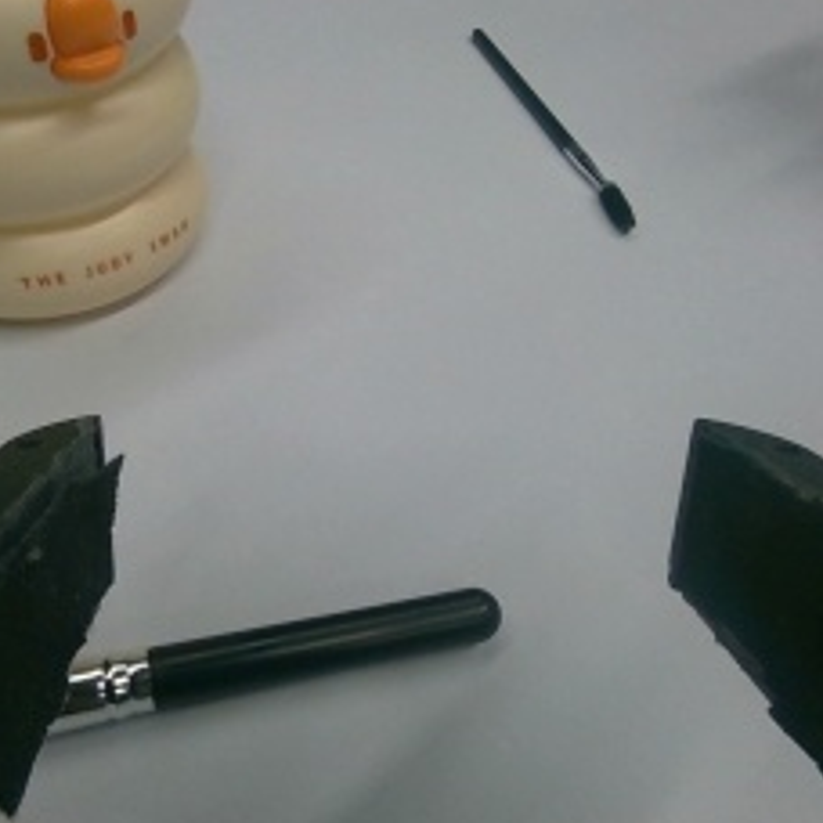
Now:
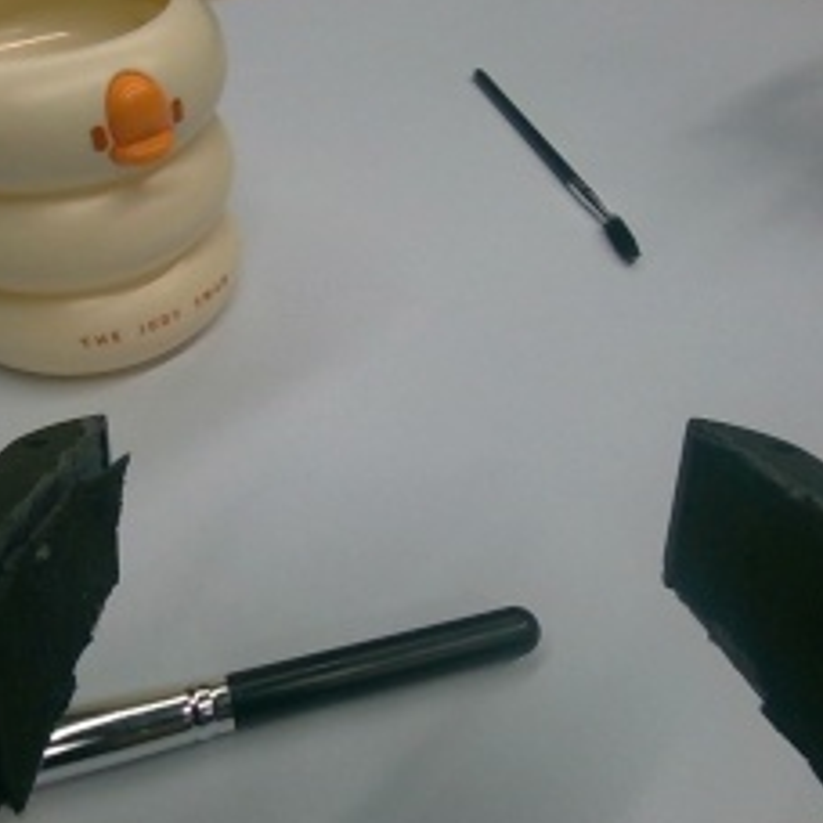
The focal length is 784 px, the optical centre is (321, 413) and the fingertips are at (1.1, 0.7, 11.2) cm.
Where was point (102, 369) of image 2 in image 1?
[50, 315]
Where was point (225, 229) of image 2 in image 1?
[188, 169]
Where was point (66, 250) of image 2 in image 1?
[9, 179]
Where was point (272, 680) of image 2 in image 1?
[199, 657]
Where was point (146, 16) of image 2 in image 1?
out of view
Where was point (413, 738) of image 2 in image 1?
[353, 727]
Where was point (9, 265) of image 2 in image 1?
out of view
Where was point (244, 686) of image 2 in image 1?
[166, 662]
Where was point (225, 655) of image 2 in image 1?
[152, 627]
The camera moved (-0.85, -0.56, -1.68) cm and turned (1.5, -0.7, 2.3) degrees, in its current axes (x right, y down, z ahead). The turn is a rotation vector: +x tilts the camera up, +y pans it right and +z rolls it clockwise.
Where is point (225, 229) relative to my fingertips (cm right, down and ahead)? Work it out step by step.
Same point in image 1: (188, 169)
Lens distortion: small
Corrected for the turn = (188, 169) rotated by (-1.5, 0.7, -2.3) degrees = (190, 197)
Disparity in x = 190 − 225 = -35 px
Pixels from centre = 190 − 321 = -131 px
Depth = (focal length × move right − pixels from centre × move ahead) / disparity = (784 × (-0.85) − (-131) × (-1.68)) / (-35) = (-666.4 − 220.08) / (-35) = -886.48 / (-35) = 25.3 cm
Right of the camera = (x − centre x) × depth / focal length = (225 − 321) × 25.3 / 784 = -3.1 cm
Down from the camera = (y − centre y) × depth / focal length = (229 − 413) × 25.3 / 784 = -5.9 cm
Offset = (right, down, depth) − fingertips = (-3.1, -5.9, 25.3) − (1.1, 0.7, 11.2) = (-4.2, -6.6, 14.1) cm
Between the fingers? no
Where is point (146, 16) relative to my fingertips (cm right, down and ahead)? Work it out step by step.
Same point in image 1: out of view, so can't triangulate
Depth by eye ≈ 23.8 cm
Right of the camera ≈ -5.4 cm
Down from the camera ≈ -12.2 cm
Offset = (right, down, depth) − fingertips = (-5.4, -12.2, 23.8) − (1.1, 0.7, 11.2) = (-6.5, -12.9, 12.6) cm
Between the fingers? no
